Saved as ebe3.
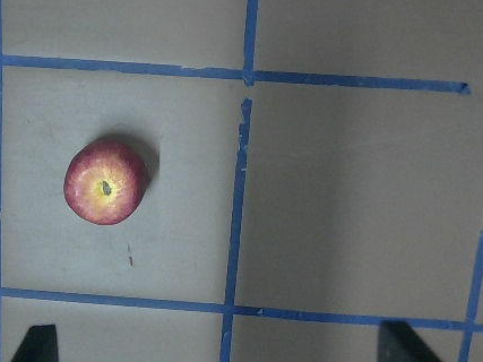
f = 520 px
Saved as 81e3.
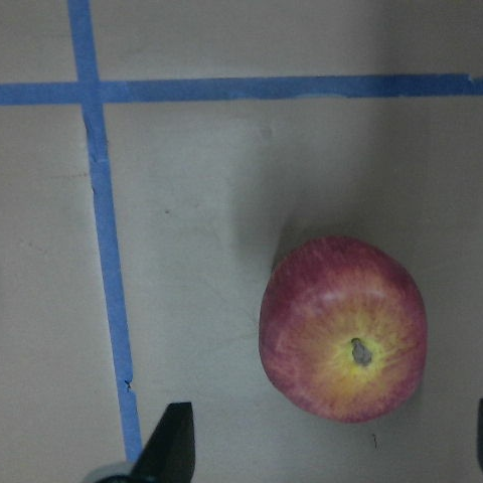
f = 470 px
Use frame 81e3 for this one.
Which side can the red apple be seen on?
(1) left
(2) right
2
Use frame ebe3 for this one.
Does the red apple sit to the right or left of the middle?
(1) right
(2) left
2
